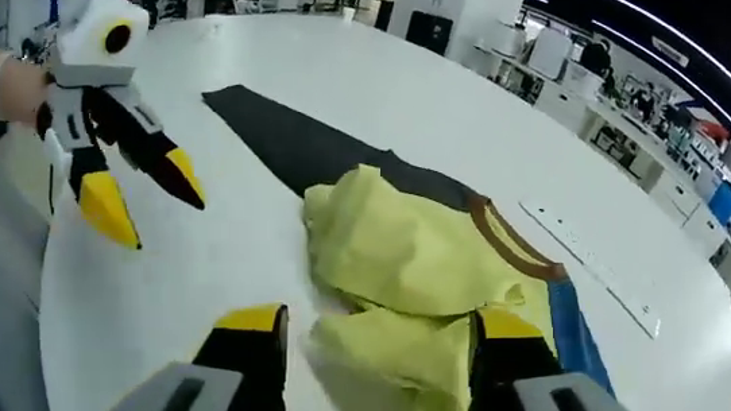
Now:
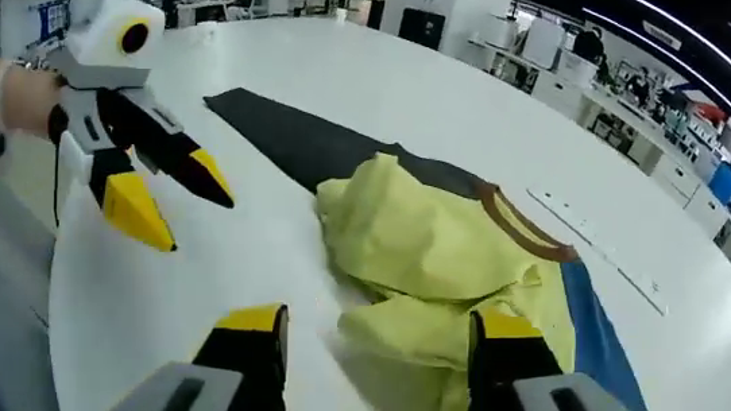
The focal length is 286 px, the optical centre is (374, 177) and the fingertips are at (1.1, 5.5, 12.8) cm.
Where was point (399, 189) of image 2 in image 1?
[378, 201]
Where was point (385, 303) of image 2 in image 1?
[362, 315]
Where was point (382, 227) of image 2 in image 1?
[361, 237]
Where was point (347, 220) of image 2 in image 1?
[329, 228]
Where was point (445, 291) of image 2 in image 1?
[423, 306]
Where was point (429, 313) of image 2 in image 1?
[405, 327]
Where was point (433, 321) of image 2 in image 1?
[410, 335]
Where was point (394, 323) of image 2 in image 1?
[367, 335]
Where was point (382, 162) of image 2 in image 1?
[364, 173]
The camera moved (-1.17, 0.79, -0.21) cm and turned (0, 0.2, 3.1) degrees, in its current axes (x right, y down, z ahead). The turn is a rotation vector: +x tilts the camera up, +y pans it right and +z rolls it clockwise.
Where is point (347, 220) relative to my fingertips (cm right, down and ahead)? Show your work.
Same point in image 1: (329, 228)
Lens distortion: small
Without the rotation = (329, 228) rotated by (0, -0.2, -3.1) degrees = (331, 230)
Parallax in x = 331 - 347 = -16 px
Pixels from centre = 331 - 374 = -43 px
Depth = (focal length * move right - pixels from centre * move ahead) / parallax = (286 * (-1.17) - (-43) * (-0.21)) / (-16) = (-334.62 - 9.03) / (-16) = -343.65 / (-16) = 21.5 cm
Right of the camera = (x - centre x) * depth / focal length = (347 - 374) * 21.5 / 286 = -2.0 cm
Down from the camera = (y - centre y) * depth / focal length = (220 - 177) * 21.5 / 286 = 3.2 cm
Offset = (right, down, depth) - fingertips = (-2.0, 3.2, 21.5) - (1.1, 5.5, 12.8) = (-3.1, -2.3, 8.7) cm
Between the fingers? no
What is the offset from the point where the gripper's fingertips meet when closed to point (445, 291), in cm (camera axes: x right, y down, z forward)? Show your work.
Same point in image 1: (423, 306)
Lens distortion: too large to triangulate
Depth ~ 18.5 cm
Right of the camera ~ 5.0 cm
Down from the camera ~ 8.0 cm
Offset = (right, down, depth) - fingertips = (5.0, 8.0, 18.5) - (1.1, 5.5, 12.8) = (3.9, 2.5, 5.7) cm
Between the fingers? no
